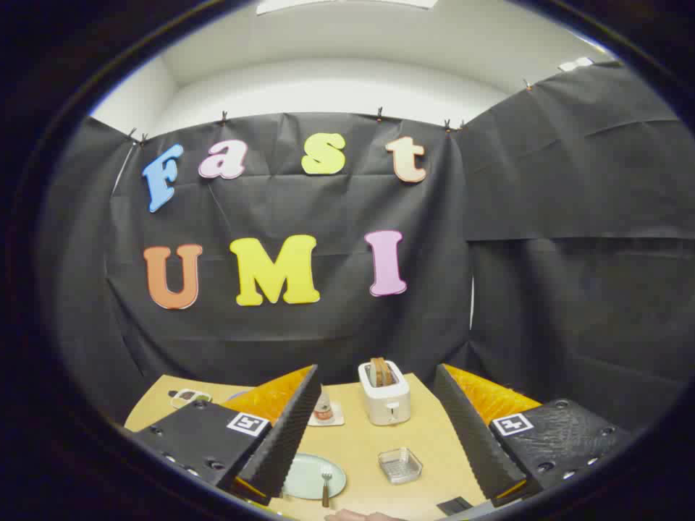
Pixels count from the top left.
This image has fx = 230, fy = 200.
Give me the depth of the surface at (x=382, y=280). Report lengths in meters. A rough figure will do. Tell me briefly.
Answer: 0.93 m, roughly.
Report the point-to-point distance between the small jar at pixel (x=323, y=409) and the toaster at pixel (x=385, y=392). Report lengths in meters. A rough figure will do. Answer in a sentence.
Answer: My estimate is 0.19 m.
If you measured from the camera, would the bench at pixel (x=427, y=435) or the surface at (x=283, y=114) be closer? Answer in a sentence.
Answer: The bench at pixel (x=427, y=435) is closer.
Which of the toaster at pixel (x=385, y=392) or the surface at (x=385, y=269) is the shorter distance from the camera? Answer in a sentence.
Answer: It's the toaster at pixel (x=385, y=392).
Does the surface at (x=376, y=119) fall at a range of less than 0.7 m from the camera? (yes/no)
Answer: No.
